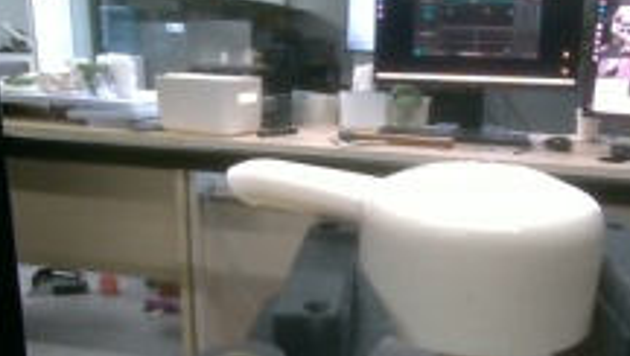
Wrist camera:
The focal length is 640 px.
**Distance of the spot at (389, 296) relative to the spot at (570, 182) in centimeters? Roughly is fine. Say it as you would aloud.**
one hundred five centimetres

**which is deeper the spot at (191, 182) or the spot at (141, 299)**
the spot at (141, 299)

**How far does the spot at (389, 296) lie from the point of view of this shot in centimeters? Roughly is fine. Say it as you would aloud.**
eight centimetres

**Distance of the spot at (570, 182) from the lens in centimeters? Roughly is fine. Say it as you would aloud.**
one hundred four centimetres

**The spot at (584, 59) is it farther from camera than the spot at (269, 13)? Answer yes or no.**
no

